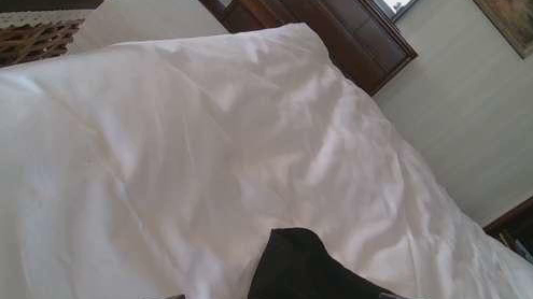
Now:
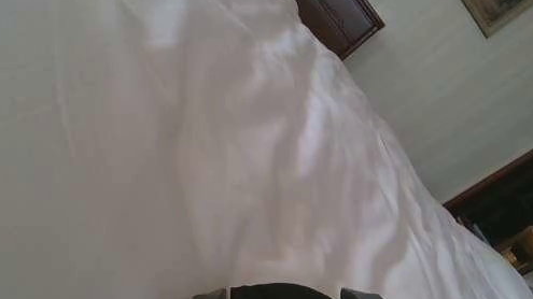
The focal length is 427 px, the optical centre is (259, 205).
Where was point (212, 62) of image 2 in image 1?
[251, 118]
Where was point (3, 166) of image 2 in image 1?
[173, 173]
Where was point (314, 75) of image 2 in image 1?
[335, 113]
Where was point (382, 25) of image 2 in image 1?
[415, 55]
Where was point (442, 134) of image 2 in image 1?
[484, 154]
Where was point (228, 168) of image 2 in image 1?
[260, 179]
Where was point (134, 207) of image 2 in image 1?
[214, 192]
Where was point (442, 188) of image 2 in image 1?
[487, 209]
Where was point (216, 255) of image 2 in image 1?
[252, 219]
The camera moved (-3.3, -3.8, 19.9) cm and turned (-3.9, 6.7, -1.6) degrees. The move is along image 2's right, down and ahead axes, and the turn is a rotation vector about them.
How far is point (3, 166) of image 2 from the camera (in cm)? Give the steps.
Same point in image 1: (173, 173)
Lens distortion: small
With the camera's turn undone = (173, 173) rotated by (3.9, -6.7, 1.6) degrees = (120, 139)
Parallax in x = 120 - 3 = 117 px
Pixels from centre = 120 - 259 = -139 px
Depth = (focal length * move right - pixels from centre * move ahead) / parallax = (427 * (-3.3) - (-139) * 19.9) / 117 = (-1409.1 - (-2766.1)) / 117 = 1357 / 117 = 11.6 cm
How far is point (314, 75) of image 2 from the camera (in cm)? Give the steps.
Same point in image 1: (335, 113)
Lens distortion: small
With the camera's turn undone = (335, 113) rotated by (3.9, -6.7, 1.6) degrees = (288, 85)
Parallax in x = 288 - 314 = -26 px
Pixels from centre = 288 - 259 = 29 px
Depth = (focal length * move right - pixels from centre * move ahead) / parallax = (427 * (-3.3) - 29 * 19.9) / (-26) = (-1409.1 - 577.1) / (-26) = -1986.2 / (-26) = 76.4 cm
